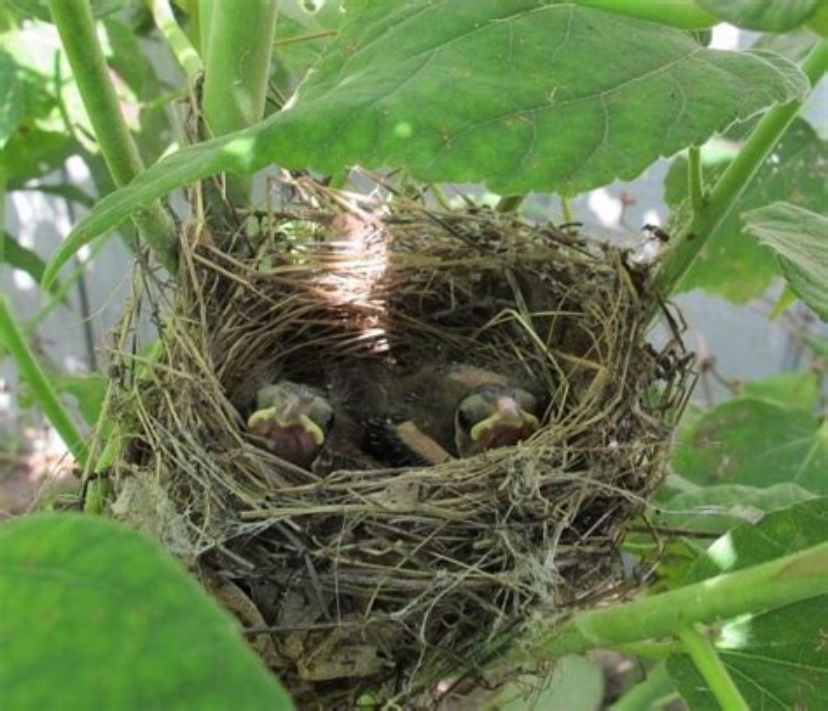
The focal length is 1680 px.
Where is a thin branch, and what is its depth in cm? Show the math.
Pixel: (696, 179)
Endpoints: (694, 145), (697, 213)
Size in the image = √((697 - 694)² + (213 - 145)²) = 68 px
True size ≈ 1.2 cm
Distance from the camera = focal length × true size / size in the image = 1680 × 1.2 / 68 = 29.6 cm
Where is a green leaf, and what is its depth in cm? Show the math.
Pixel: (727, 505)
Endpoints: (655, 517), (811, 493)
Size in the image = √((811 - 655)² + (517 - 493)²) = 158 px
True size ≈ 3.3 cm
Distance from the camera = focal length × true size / size in the image = 1680 × 3.3 / 158 = 35.1 cm
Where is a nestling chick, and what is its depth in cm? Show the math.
Pixel: (446, 414)
Endpoints: (367, 421), (537, 406)
Size in the image = √((537 - 367)² + (421 - 406)²) = 171 px
True size ≈ 4.0 cm
Distance from the camera = focal length × true size / size in the image = 1680 × 4.0 / 171 = 39.3 cm
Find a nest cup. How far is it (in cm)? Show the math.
Pixel: (395, 528)
Endpoints: (123, 449), (673, 423)
Size in the image = √((673 - 123)² + (449 - 423)²) = 551 px
True size ≈ 10.8 cm
Distance from the camera = focal length × true size / size in the image = 1680 × 10.8 / 551 = 32.9 cm
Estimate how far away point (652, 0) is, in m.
0.254
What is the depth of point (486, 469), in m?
0.327
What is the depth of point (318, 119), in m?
0.253
